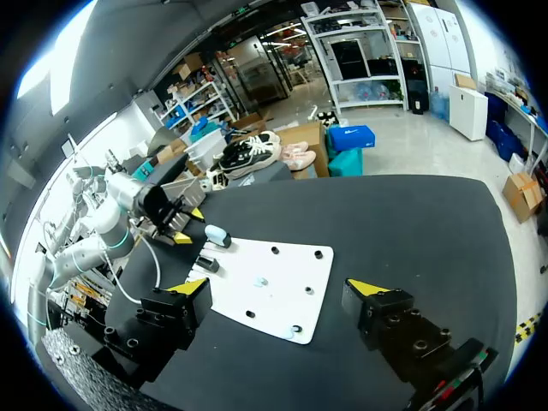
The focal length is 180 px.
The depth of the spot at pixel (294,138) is 118.2 cm.
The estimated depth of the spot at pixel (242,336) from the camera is 24.1 cm.
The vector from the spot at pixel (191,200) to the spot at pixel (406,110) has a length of 310.8 cm.
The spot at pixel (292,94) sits 452.6 cm from the camera.
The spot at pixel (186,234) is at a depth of 49.8 cm.
